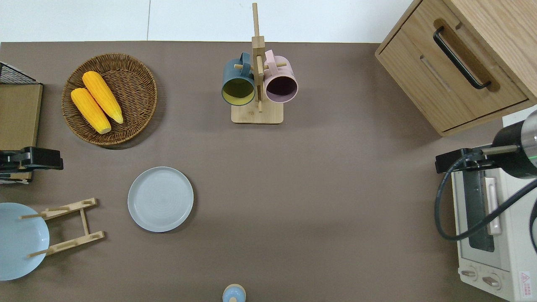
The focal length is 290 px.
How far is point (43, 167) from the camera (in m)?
0.469
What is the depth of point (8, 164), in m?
0.418
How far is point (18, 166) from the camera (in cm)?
44.4
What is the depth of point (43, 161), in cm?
44.3
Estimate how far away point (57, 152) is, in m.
0.474
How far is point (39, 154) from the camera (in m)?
0.439
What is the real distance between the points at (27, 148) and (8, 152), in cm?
2.8
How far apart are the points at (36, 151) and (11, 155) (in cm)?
3.1
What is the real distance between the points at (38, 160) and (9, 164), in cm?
3.5
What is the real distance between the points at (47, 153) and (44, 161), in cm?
1.6
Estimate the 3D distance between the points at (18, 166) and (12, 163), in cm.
2.3
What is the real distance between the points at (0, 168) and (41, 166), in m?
0.050
